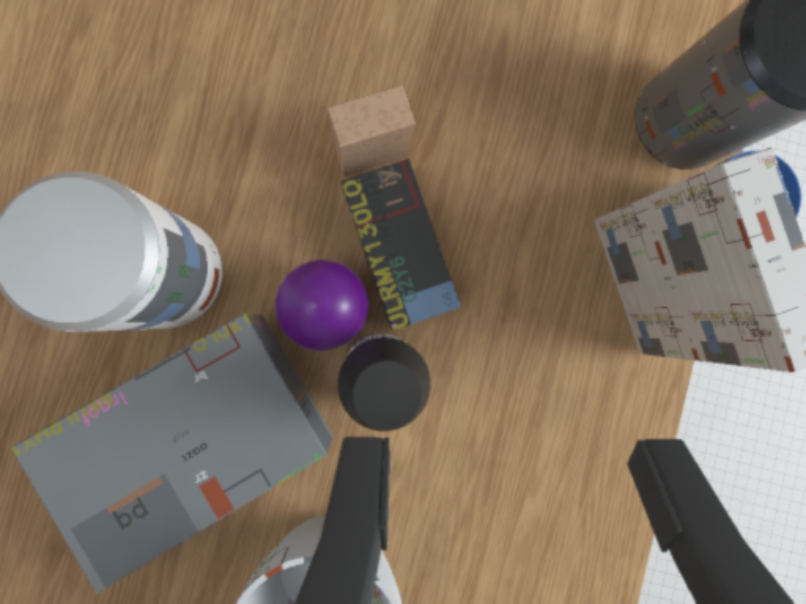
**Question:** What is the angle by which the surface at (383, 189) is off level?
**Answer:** Around 0°

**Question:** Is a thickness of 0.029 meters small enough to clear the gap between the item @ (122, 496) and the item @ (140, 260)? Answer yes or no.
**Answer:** No

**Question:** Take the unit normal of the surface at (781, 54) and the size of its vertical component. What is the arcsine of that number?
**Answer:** Around 90°

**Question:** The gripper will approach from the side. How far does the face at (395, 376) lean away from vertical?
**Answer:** Around 90°

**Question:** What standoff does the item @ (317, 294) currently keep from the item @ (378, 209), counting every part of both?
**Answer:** Around 0.008 meters

